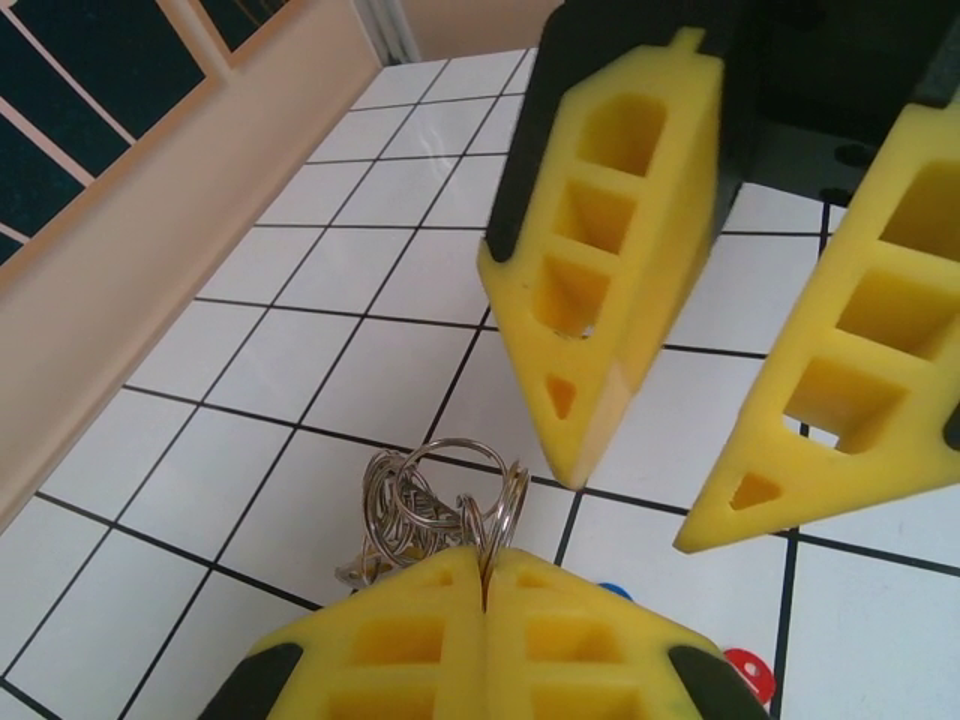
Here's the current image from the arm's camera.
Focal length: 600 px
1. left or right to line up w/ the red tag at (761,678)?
right
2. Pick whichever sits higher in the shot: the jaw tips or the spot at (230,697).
the jaw tips
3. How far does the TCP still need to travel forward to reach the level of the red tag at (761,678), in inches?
3.4
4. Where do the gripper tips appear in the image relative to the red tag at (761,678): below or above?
above
